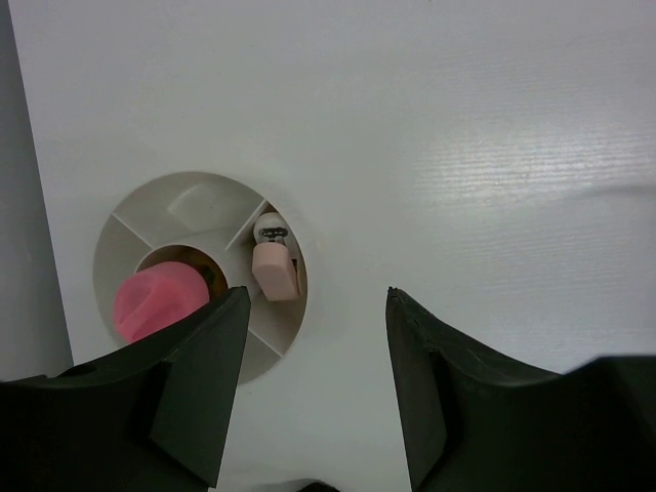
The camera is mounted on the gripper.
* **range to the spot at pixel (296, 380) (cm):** 36.3
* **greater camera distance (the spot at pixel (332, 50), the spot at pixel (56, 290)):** spot at pixel (56, 290)
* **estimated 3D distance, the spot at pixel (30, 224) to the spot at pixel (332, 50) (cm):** 35.2
